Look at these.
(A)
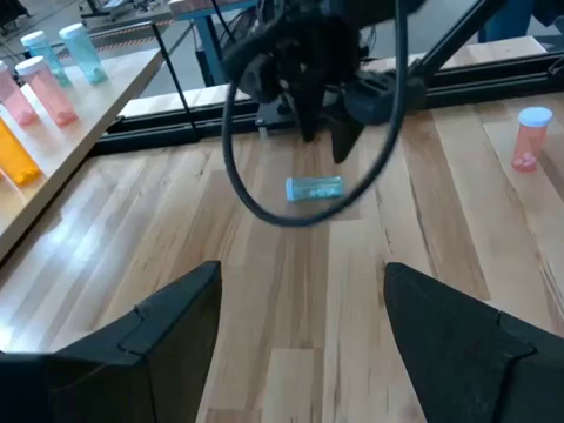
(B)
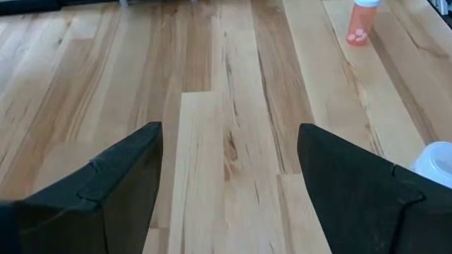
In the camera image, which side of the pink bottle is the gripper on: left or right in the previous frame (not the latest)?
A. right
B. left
A. right
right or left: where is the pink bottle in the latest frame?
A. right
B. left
A. right
